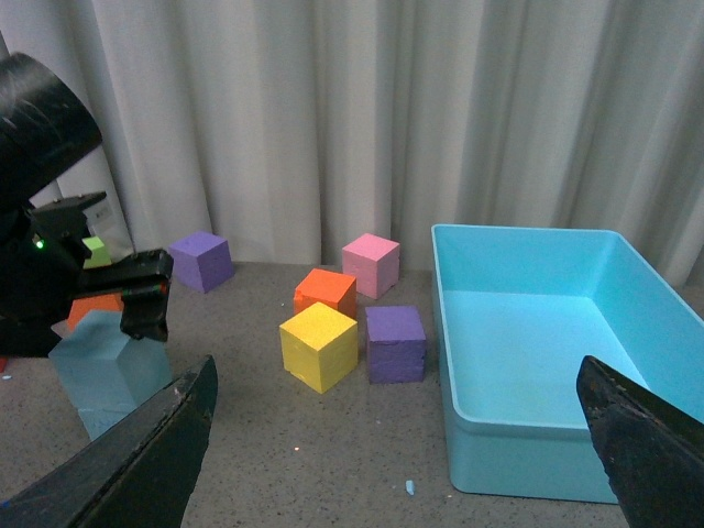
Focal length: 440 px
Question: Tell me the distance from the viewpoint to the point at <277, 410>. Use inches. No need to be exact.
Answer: It's about 17 inches away.

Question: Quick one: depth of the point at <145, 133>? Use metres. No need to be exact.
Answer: Close to 0.60 metres.

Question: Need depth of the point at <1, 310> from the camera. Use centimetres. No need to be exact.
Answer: About 27 centimetres.

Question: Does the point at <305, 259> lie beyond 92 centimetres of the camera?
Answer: no

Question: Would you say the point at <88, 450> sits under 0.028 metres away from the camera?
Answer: no

